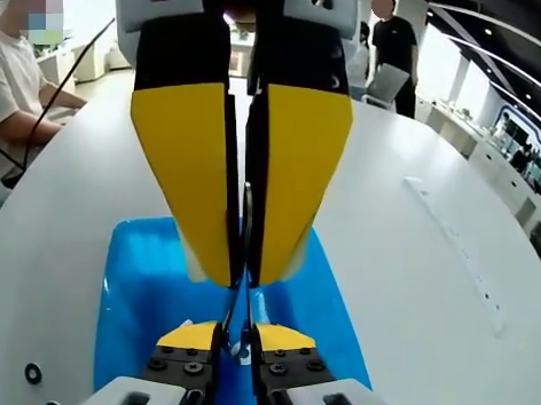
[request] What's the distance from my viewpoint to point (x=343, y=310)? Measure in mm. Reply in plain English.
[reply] Roughly 112 mm.
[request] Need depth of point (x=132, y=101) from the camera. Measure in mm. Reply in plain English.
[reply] Its depth is about 42 mm.
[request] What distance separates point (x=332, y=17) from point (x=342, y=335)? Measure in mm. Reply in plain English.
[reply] Estimated: 132 mm.
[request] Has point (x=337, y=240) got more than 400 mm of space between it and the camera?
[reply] No.
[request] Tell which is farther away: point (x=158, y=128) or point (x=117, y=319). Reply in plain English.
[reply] Looks like point (x=117, y=319).
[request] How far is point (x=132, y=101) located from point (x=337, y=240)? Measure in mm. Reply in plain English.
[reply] I'd say 214 mm.
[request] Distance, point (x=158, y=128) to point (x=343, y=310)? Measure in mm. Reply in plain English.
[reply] About 114 mm apart.
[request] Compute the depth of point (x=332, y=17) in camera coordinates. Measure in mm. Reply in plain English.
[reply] Roughly 50 mm from the viewpoint.
